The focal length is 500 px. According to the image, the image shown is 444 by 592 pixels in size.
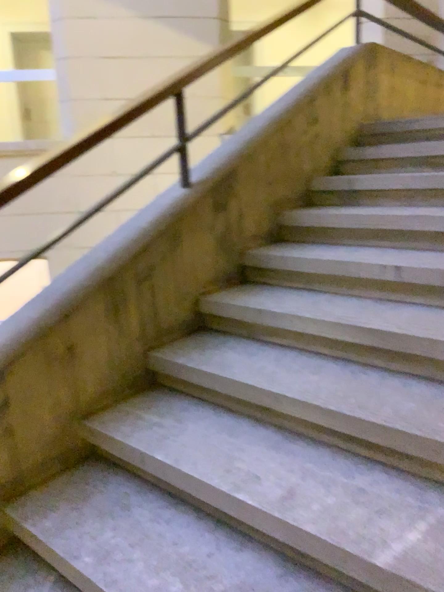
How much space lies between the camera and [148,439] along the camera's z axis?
5.20 ft

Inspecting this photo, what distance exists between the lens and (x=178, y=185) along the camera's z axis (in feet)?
7.18

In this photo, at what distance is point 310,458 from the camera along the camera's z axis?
1.45 meters

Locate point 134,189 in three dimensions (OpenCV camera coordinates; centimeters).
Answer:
(-38, -44, 217)

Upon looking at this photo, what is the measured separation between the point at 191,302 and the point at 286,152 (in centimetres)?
105

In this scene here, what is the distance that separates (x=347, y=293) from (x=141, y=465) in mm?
1024

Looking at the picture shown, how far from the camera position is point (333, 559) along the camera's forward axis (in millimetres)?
1168

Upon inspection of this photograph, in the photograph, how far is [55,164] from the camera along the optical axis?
1713mm

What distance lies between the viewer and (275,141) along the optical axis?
2.58m

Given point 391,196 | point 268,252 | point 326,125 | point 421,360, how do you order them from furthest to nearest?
1. point 326,125
2. point 391,196
3. point 268,252
4. point 421,360

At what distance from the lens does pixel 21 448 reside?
1.63 meters

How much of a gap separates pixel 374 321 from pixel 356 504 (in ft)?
2.13

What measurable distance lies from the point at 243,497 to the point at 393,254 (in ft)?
3.90

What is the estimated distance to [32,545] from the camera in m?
1.43

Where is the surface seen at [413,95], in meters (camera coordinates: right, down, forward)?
(1.52, -1.53, 3.91)

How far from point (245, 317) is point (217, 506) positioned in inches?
31.5

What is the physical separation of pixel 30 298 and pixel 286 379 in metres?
0.96

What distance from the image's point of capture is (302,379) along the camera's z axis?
5.35ft

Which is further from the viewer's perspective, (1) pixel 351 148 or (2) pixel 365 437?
(1) pixel 351 148

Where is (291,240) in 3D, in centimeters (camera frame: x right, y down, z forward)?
(36, -25, 256)

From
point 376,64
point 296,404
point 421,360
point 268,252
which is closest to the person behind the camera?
point 296,404

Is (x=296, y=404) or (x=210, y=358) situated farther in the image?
(x=210, y=358)

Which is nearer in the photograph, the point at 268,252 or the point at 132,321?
the point at 132,321
